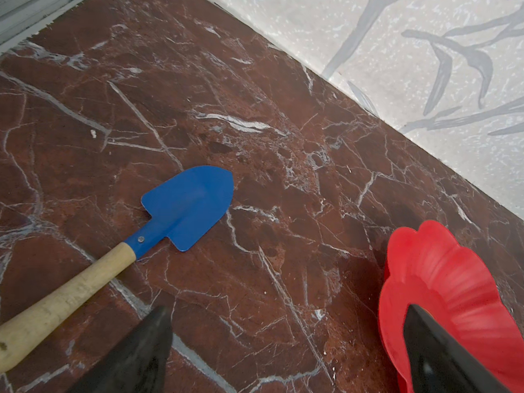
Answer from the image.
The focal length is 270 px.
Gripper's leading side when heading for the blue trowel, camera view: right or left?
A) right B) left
B)
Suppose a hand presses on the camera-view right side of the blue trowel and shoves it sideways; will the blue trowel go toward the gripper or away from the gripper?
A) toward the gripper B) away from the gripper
B)
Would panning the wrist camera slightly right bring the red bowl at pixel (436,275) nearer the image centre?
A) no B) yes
B)
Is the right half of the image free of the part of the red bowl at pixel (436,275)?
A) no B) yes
A)
